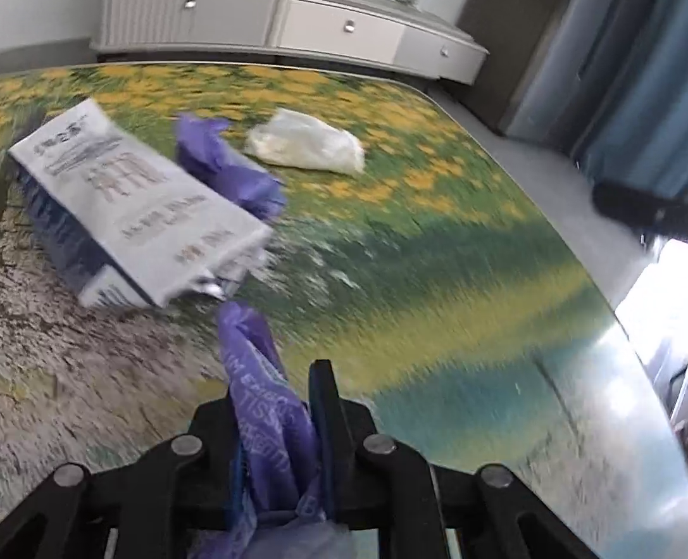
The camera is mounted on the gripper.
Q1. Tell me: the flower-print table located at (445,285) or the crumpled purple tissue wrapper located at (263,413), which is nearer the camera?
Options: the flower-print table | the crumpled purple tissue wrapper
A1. the crumpled purple tissue wrapper

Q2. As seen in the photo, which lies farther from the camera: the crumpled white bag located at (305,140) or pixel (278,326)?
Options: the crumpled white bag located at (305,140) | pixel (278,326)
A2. the crumpled white bag located at (305,140)

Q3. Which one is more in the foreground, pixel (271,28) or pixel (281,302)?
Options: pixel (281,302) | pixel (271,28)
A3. pixel (281,302)

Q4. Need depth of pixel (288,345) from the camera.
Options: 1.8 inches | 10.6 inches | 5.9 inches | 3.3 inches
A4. 5.9 inches

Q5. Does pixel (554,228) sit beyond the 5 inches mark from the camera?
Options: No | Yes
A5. Yes

